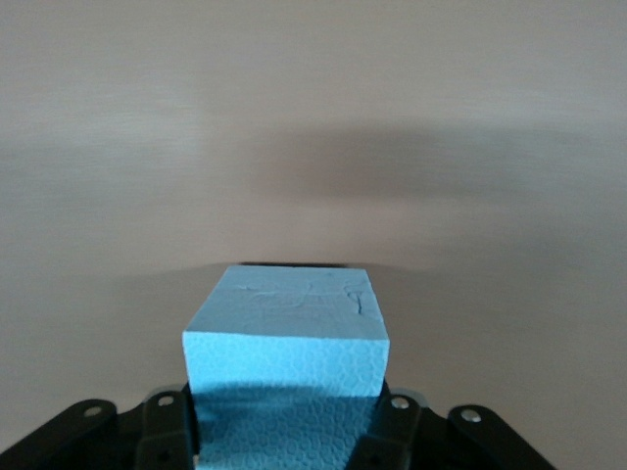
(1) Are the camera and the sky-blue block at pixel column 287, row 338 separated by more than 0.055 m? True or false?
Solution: true
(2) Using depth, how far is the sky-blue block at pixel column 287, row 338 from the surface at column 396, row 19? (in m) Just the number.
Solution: 0.128
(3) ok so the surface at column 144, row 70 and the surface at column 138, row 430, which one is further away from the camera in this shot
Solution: surface at column 144, row 70
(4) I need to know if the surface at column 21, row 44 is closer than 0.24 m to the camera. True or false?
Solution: true
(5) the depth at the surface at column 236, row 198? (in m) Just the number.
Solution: 0.160
